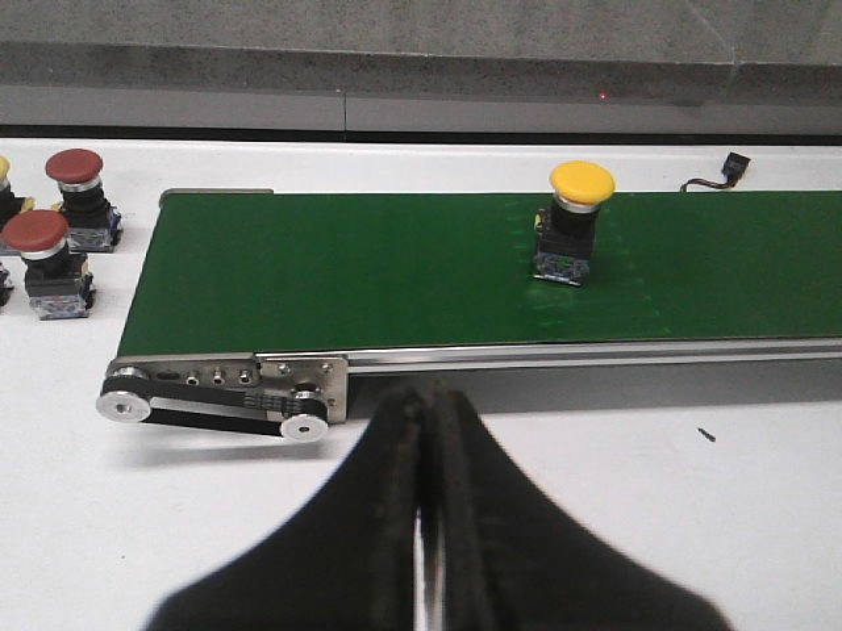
- Does the yellow button at (583, 183) come after or before the image centre in a right-to-left scan?
= before
- Tapping the yellow button at (583, 183) on its left edge sends it which way, toward the centre or away from the centre of the image?
= away from the centre
